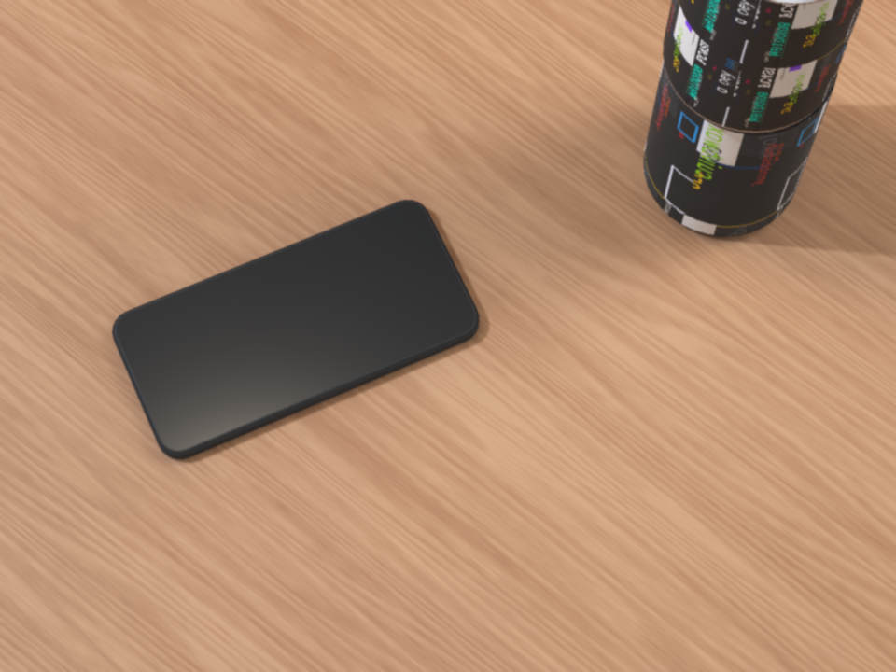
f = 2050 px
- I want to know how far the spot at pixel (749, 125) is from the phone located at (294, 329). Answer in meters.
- Roughly 0.229 m.
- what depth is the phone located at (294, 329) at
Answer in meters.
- Roughly 0.937 m.
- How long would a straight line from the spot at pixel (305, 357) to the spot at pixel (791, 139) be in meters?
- Roughly 0.238 m.
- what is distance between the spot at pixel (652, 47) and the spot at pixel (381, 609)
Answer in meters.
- Roughly 0.311 m.
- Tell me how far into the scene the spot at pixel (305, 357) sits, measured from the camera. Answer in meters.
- Roughly 0.932 m.
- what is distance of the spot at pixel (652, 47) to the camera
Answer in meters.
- Roughly 1.005 m.
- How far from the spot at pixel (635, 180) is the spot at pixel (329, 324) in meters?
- Roughly 0.164 m.
